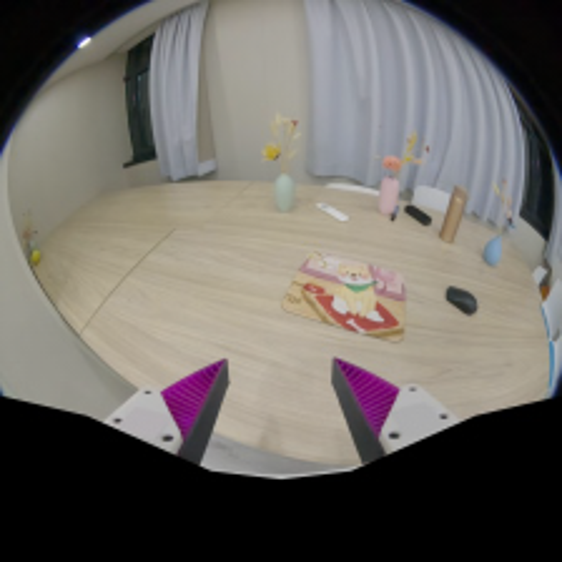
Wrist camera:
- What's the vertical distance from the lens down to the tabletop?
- About 34 centimetres
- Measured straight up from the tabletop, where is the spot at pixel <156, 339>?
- About 0 centimetres
